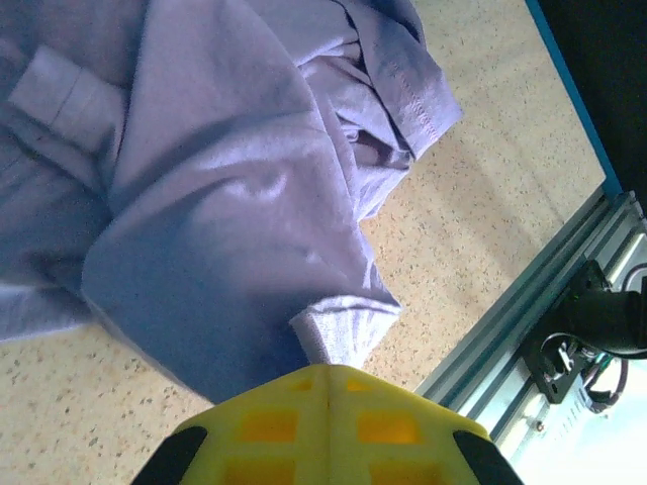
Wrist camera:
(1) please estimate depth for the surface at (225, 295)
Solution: 15.2 centimetres
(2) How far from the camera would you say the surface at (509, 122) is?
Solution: 45.9 centimetres
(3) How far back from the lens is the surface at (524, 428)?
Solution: 35.8 centimetres
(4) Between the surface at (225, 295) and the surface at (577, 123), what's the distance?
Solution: 60.5 centimetres
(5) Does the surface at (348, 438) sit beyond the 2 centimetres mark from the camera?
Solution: yep
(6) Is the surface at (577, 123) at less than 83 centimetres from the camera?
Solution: yep
